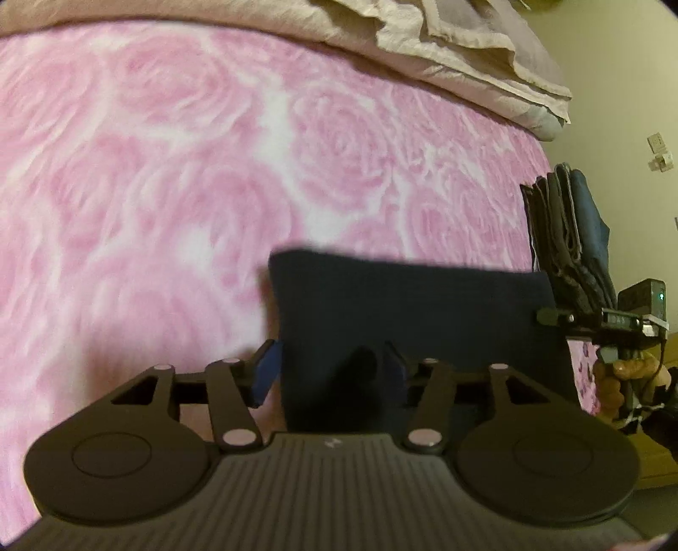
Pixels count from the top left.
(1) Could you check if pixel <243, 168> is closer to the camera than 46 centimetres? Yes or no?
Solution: Yes.
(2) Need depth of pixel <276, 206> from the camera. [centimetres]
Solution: 22.6 centimetres.
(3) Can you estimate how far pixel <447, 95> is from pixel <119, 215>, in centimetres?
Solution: 50.2 centimetres.
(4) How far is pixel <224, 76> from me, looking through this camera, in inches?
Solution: 8.6 inches.
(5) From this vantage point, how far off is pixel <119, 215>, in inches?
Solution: 6.5 inches.
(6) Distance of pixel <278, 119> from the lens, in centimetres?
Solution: 24.4 centimetres.
